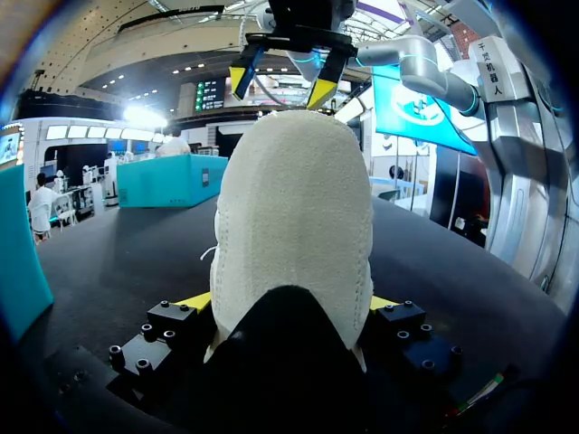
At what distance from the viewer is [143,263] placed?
178 millimetres

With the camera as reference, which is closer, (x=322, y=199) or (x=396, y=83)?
(x=322, y=199)

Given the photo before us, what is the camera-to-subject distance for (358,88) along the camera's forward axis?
13.984ft

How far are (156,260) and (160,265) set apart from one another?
15 mm

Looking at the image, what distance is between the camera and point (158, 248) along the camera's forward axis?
221mm

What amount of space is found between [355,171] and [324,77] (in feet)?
0.51

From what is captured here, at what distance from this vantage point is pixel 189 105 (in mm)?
4584

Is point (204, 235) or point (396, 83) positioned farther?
point (396, 83)

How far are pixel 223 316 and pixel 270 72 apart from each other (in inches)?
239.26

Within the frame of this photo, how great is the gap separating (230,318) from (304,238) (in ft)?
0.16

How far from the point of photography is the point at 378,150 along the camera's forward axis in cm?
400.0

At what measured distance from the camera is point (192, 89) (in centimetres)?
439.3

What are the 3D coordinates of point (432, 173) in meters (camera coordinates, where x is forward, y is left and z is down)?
(1.501, -1.487, -0.497)

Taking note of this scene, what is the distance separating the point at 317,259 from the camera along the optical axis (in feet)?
0.23

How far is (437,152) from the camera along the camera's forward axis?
1.39 metres

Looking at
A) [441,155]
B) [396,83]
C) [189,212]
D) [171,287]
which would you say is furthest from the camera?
[441,155]

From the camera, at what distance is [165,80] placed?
3.72m

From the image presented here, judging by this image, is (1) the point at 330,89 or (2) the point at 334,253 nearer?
(2) the point at 334,253

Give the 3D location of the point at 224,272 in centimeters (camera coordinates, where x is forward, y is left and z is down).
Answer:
(7.5, 2.6, 2.1)

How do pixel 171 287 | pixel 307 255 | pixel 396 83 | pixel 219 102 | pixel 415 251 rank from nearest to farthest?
1. pixel 307 255
2. pixel 171 287
3. pixel 415 251
4. pixel 396 83
5. pixel 219 102

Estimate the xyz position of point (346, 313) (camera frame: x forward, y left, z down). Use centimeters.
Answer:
(7.0, -2.4, 3.8)

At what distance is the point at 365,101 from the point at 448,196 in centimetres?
412.3

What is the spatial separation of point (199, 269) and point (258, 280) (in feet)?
0.47
